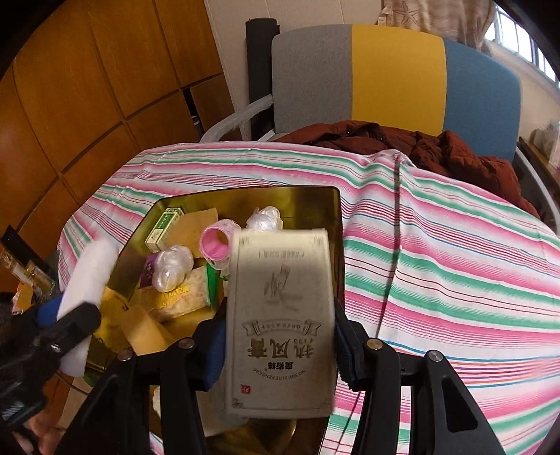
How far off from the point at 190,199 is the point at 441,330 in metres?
0.358

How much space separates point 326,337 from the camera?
9.2cm

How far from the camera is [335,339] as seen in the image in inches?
3.60

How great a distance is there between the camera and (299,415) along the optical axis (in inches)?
2.86

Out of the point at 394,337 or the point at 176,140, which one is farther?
the point at 176,140

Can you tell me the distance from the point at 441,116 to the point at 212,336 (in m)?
0.925

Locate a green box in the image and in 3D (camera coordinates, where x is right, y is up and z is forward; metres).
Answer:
(165,224), at (-0.167, 0.030, 0.284)

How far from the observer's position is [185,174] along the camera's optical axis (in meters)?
0.440

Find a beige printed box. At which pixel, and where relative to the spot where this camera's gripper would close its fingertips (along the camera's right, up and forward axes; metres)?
(280, 315), offset (0.000, 0.004, -0.034)

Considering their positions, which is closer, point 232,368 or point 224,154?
point 232,368

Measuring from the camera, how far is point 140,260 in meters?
0.269

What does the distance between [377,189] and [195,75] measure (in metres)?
1.257

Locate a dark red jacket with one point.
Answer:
(420, 147)

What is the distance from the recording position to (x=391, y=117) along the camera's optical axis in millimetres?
640

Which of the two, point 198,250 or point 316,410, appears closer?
point 316,410

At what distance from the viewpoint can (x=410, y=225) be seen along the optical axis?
234 mm

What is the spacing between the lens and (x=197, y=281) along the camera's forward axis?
0.727 ft

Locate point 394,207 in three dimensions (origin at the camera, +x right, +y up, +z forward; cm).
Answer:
(16.0, 5.3, 26.4)

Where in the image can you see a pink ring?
(214, 245)

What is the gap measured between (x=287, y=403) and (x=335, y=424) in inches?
4.19

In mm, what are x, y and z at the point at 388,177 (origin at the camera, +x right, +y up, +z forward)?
(175, 108, 303)
